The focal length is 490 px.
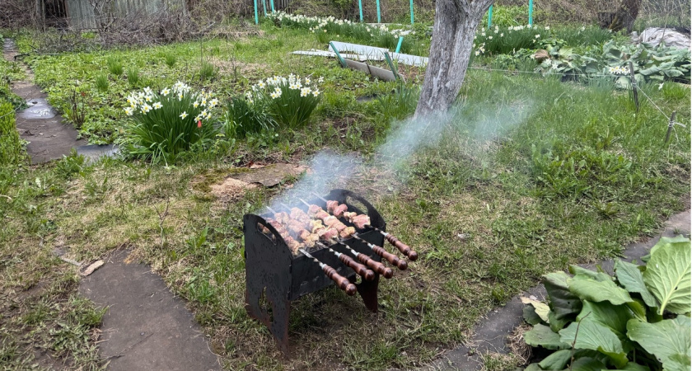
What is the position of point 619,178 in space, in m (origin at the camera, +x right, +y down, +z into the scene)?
(2.26, -0.06, 4.09)

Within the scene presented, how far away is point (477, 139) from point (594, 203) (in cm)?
116

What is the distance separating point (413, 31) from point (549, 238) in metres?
8.49

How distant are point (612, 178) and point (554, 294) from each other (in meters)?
2.10

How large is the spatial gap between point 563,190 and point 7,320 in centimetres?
373

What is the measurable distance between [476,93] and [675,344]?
3.71m

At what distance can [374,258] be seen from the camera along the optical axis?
244 centimetres

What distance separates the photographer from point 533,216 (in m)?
3.58

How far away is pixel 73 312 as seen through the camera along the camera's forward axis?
99.9 inches

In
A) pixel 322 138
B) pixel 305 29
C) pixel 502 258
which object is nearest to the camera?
pixel 502 258

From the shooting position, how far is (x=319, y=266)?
7.39 feet

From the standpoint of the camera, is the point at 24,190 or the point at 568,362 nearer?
the point at 568,362

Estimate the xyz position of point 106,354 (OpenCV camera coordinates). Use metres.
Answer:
(-1.12, 0.79, 2.32)

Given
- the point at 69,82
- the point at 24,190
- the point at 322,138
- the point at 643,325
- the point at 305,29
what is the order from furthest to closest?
the point at 305,29, the point at 69,82, the point at 322,138, the point at 24,190, the point at 643,325

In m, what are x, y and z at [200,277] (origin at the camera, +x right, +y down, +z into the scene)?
(-0.84, 0.53, 2.84)

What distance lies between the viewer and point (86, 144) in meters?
4.69

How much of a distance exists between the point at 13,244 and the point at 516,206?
11.2 ft

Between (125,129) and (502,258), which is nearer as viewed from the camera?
(502,258)

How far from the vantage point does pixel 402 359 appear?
232 cm

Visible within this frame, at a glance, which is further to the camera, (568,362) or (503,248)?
(503,248)

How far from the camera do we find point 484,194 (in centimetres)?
388

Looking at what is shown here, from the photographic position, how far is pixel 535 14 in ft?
48.1

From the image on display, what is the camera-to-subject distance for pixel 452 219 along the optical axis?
3.51m
